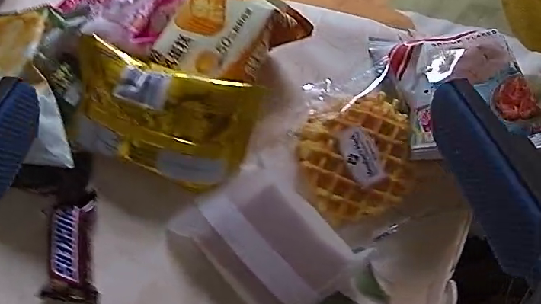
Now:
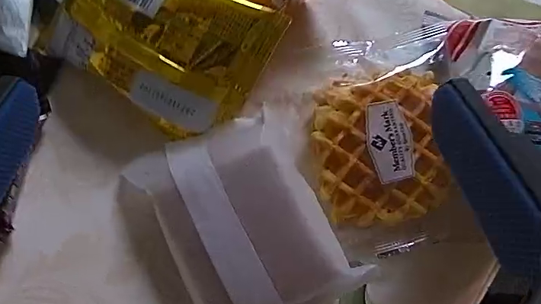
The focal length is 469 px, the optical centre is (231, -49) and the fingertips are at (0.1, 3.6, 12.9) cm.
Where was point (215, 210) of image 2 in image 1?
[247, 239]
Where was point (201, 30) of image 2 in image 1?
[200, 111]
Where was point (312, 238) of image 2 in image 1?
[322, 241]
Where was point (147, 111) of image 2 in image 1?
[173, 178]
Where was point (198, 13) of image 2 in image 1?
[195, 99]
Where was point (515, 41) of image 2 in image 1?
[445, 58]
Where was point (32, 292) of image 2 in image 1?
out of view
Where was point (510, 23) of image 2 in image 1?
[438, 41]
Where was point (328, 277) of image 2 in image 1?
[341, 265]
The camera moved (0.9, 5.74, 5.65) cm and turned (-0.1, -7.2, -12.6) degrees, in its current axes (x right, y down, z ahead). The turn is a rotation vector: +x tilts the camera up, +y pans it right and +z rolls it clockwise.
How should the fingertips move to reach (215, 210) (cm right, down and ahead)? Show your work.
Same point in image 1: (247, 239)
Lens distortion: too large to triangulate
Estimated depth ≈ 17.7 cm
Right of the camera ≈ -0.7 cm
Down from the camera ≈ 11.0 cm
From the fingertips = (right, down, depth) - fingertips = (-0.7, 11.0, 17.7) - (0.1, 3.6, 12.9) = (-0.8, 7.4, 4.8) cm
Is that point where the fingertips would close? no
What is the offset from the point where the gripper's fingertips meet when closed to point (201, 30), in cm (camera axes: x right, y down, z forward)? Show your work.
Same point in image 1: (200, 111)
Lens distortion: too large to triangulate
Estimated depth ≈ 22.0 cm
Right of the camera = (x - centre x) * depth / focal length = (201 - 231) * 22.0 / 469 = -1.4 cm
Down from the camera = (y - centre y) * depth / focal length = (30 - (-49)) * 22.0 / 469 = 3.7 cm
From the fingertips = (right, down, depth) - fingertips = (-1.4, 3.7, 22.0) - (0.1, 3.6, 12.9) = (-1.5, 0.1, 9.1) cm
Is that point where the fingertips would close? no
